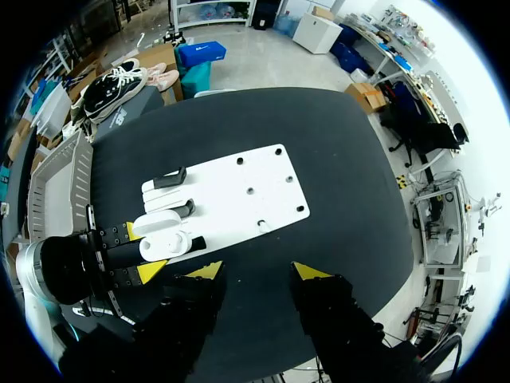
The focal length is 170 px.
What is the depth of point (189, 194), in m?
0.285
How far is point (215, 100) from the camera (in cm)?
34.2
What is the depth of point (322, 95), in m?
0.414
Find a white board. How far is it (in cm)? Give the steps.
Location: (247, 199)
Edges: (211, 161), (238, 242)
Apparent size = sqrt((238 - 211)^2 + (242 - 161)^2) = 85 px
Physical size ≈ 15.7 cm
Distance = focal length * physical size / apparent size = 170 * 15.7 / 85 = 31.4 cm
